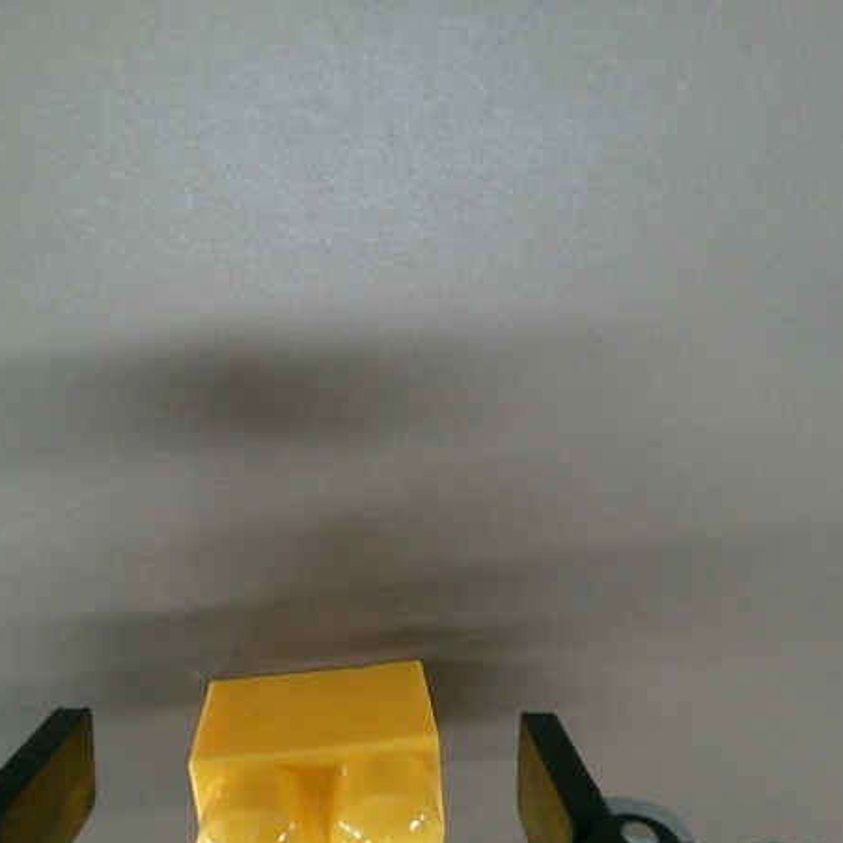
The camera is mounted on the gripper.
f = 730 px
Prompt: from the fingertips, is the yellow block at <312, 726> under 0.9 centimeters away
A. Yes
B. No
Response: B. No

